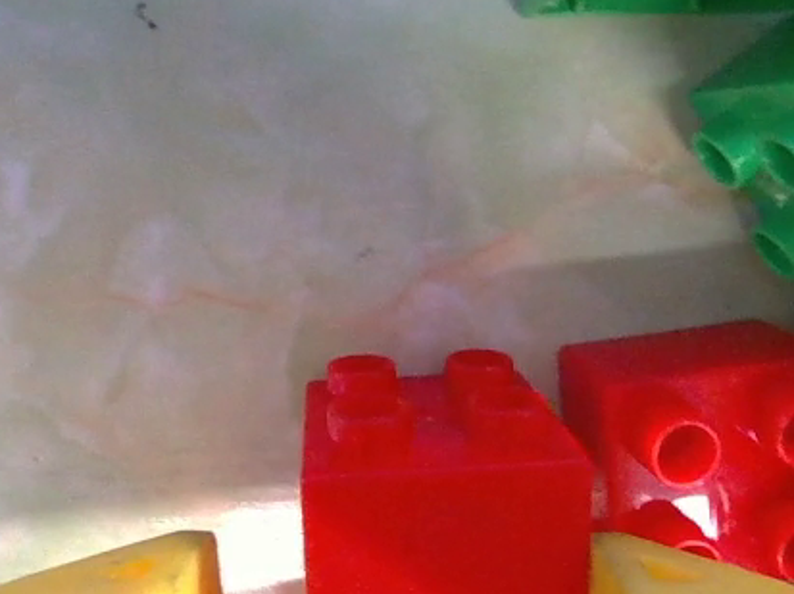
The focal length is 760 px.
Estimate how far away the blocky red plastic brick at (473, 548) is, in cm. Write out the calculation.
True size ~ 3.0 cm
Opposite edges: (306, 548), (589, 548)
Apparent size = 589 - 306 = 283 px
Distance from the camera = focal length * true size / apparent size = 760 * 3.0 / 283 = 8.1 cm
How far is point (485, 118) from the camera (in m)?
0.104
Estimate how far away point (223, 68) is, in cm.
10.0
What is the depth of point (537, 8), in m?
0.097
